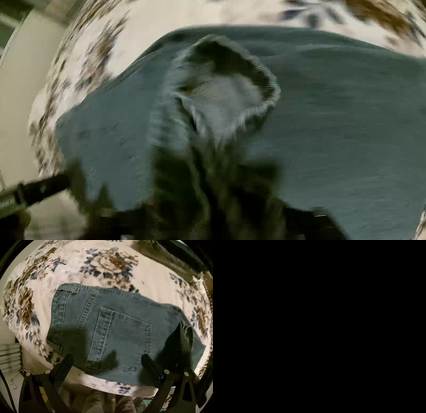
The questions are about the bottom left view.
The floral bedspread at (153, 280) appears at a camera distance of 0.190 m.
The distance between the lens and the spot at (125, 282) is 0.187 m.
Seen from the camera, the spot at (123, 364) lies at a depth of 0.196 m.
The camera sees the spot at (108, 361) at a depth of 0.192 m.
